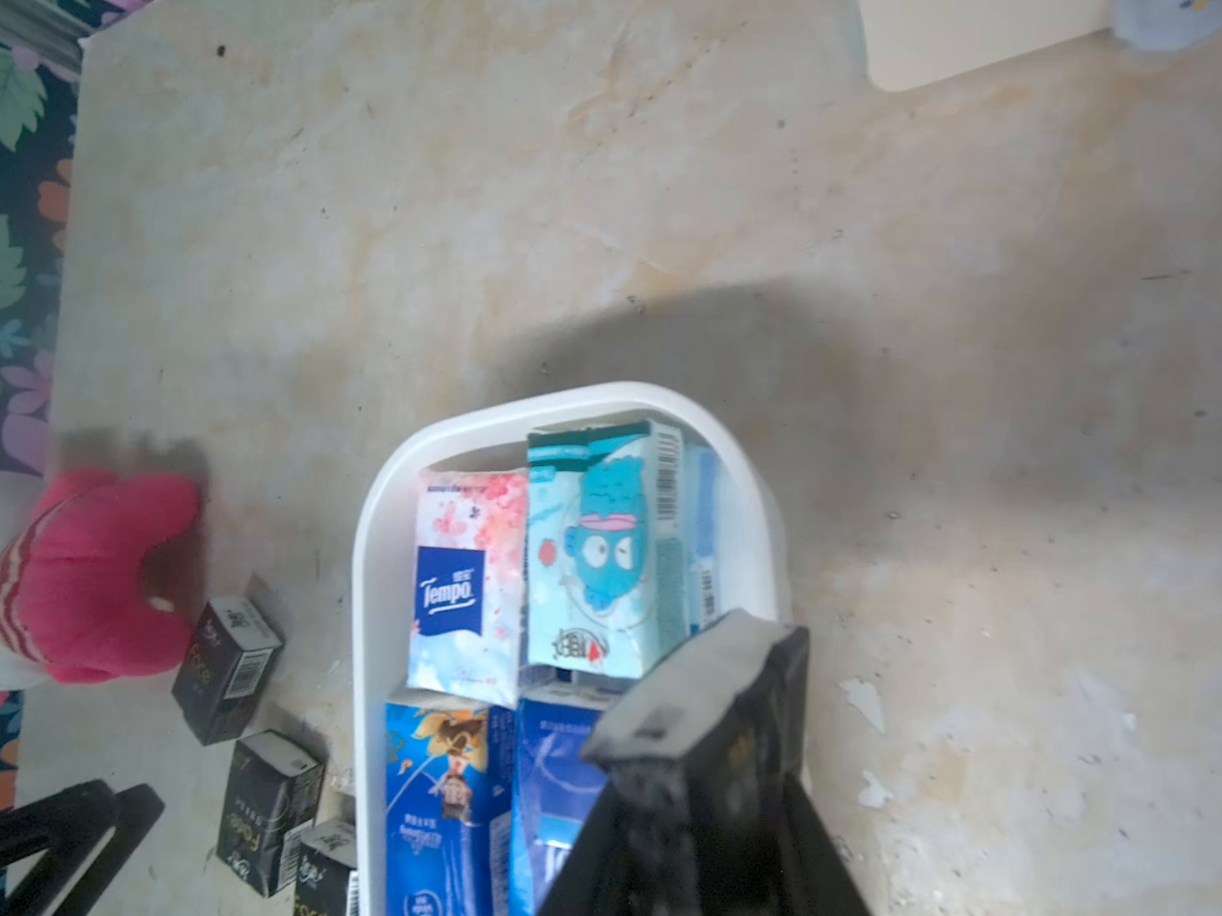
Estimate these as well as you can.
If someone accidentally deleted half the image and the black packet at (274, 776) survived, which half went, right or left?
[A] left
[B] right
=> B
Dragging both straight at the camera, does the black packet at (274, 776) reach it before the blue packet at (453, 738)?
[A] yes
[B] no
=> B
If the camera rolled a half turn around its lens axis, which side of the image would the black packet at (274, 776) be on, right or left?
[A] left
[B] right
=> B
